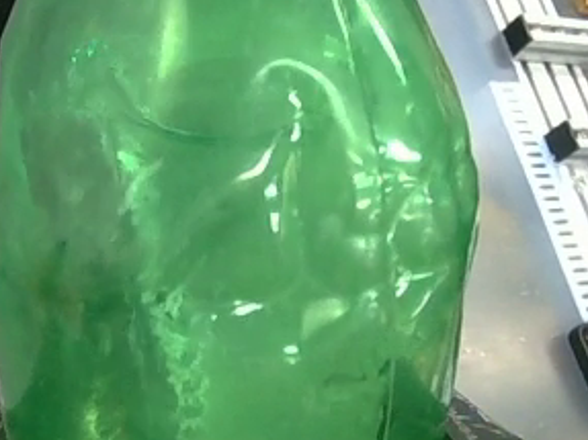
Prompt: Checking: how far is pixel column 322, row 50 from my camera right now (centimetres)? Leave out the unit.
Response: 8.5

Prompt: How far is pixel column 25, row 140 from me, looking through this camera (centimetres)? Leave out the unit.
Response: 8.6

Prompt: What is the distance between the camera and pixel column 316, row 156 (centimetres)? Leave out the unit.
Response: 8.4

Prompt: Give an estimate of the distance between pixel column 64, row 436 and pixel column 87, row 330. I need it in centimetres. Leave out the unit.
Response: 1.6

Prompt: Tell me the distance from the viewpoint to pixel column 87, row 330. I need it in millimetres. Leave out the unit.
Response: 87

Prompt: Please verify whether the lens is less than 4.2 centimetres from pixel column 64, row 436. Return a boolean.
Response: false

